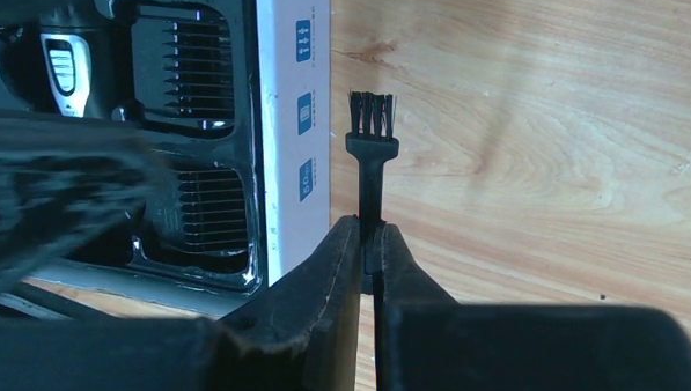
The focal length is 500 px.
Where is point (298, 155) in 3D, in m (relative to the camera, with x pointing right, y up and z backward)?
(-0.019, 0.016, -0.203)

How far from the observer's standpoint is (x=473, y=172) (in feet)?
0.734

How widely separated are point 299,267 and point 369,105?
43 millimetres

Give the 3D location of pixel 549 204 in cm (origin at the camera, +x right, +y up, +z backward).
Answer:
(9.2, -0.4, -21.7)

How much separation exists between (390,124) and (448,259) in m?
0.136

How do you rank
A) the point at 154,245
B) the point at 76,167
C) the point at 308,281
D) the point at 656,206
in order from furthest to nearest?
the point at 154,245
the point at 656,206
the point at 308,281
the point at 76,167

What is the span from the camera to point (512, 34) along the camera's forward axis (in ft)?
0.646

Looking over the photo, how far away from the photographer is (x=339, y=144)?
241 millimetres

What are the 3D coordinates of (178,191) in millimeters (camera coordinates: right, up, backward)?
(-72, 2, -222)

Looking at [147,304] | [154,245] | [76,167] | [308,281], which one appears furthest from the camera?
[147,304]

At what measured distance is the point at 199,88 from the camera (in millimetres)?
203

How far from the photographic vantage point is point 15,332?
0.035 m

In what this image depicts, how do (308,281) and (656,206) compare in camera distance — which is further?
(656,206)

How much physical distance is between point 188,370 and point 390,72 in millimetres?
200

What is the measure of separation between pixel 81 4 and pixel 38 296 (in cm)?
23.3

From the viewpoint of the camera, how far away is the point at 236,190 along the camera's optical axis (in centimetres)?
21.0

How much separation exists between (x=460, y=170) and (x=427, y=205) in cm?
2.4

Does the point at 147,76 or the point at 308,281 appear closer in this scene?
the point at 308,281

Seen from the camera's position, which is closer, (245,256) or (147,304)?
(245,256)

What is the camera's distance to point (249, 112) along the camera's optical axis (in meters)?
0.187

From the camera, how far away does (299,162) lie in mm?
206

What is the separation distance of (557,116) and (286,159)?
0.115 metres

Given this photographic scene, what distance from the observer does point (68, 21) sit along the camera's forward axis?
206 millimetres
